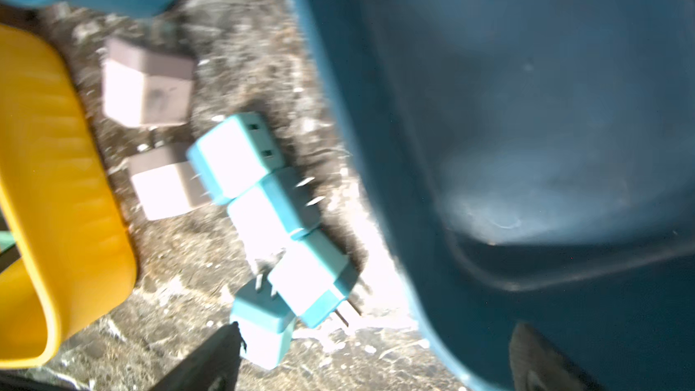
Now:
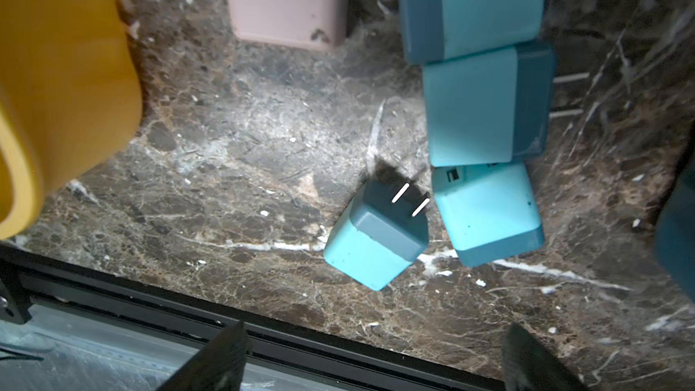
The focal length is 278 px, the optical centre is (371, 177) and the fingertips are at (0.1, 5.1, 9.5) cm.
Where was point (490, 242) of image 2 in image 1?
[314, 301]
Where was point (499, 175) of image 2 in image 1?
[293, 249]
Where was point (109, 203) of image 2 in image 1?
[131, 340]
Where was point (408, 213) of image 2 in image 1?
[269, 295]
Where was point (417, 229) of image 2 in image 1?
[273, 305]
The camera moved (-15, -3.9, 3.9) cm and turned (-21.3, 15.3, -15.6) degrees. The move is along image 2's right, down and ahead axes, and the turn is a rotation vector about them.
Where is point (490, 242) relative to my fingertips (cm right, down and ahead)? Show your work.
In image 1: (314, 301)
Lens distortion: small
Without the rotation = (314, 301) rotated by (21.3, -15.3, 15.6) degrees = (219, 167)
Shift in x = 219 - 490 = -271 px
Pixels from centre = 219 - 371 = -152 px
Depth = (focal length × move right - pixels from centre × move ahead) / shift = (278 × (-15) - (-152) × 3.9) / (-271) = (-4170 - (-592.8)) / (-271) = -3577.2 / (-271) = 13.2 cm
Right of the camera ≈ 5.7 cm
Down from the camera ≈ 2.9 cm
Offset = (right, down, depth) - fingertips = (5.7, 2.9, 13.2) - (0.1, 5.1, 9.5) = (5.6, -2.2, 3.7) cm
Is that point where the fingertips would close? no
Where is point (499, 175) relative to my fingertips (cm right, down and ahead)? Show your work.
In image 1: (293, 249)
Lens distortion: small
Without the rotation = (293, 249) rotated by (21.3, -15.3, 15.6) degrees = (202, 110)
Shift in x = 202 - 499 = -297 px
Pixels from centre = 202 - 371 = -169 px
Depth = (focal length × move right - pixels from centre × move ahead) / shift = (278 × (-15) - (-169) × 3.9) / (-297) = (-4170 - (-659.1)) / (-297) = -3510.9 / (-297) = 11.8 cm
Right of the camera = (x - centre x) × depth / focal length = (499 - 371) × 11.8 / 278 = 5.4 cm
Down from the camera = (y - centre y) × depth / focal length = (175 - 177) × 11.8 / 278 = -0.1 cm
Offset = (right, down, depth) - fingertips = (5.4, -0.1, 11.8) - (0.1, 5.1, 9.5) = (5.3, -5.2, 2.3) cm
Is that point where the fingertips would close? no
